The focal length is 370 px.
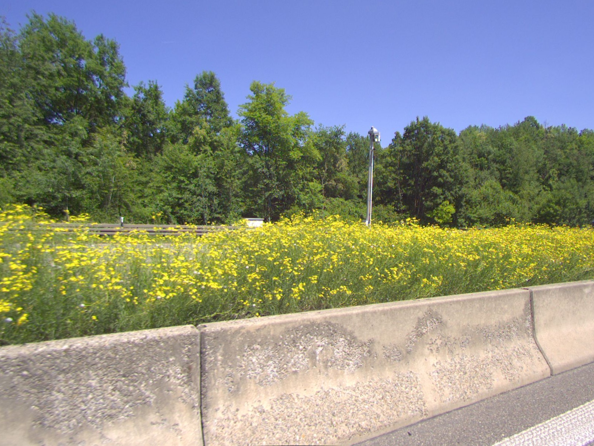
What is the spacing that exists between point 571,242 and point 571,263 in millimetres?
657

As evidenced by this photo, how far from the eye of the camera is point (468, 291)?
4196 mm

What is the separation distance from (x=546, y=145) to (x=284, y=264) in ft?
302

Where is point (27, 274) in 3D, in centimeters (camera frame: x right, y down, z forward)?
(-174, 32, 237)

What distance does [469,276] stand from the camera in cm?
405

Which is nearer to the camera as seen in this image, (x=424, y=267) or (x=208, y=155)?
(x=424, y=267)

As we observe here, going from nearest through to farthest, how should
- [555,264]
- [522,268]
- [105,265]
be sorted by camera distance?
[105,265]
[522,268]
[555,264]

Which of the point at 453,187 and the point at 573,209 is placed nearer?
the point at 453,187

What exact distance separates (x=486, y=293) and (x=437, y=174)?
118 ft

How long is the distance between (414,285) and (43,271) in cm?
298

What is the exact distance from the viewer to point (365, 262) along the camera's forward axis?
3196mm

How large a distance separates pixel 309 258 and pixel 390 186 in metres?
39.3

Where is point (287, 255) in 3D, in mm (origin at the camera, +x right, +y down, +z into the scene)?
(-87, 282, 3350)

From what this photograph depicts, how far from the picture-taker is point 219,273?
2.70 meters

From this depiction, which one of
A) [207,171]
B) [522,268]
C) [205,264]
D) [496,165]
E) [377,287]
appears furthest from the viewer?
[496,165]

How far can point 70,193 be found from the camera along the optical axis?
903 inches

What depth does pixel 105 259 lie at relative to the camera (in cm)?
259

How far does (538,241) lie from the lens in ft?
15.9

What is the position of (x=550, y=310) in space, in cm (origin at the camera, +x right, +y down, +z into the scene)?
(284, 94, 406)

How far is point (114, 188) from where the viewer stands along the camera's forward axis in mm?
26646

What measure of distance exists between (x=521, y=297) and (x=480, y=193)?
135ft

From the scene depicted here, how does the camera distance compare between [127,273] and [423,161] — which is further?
[423,161]

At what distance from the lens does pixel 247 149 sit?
3615 centimetres
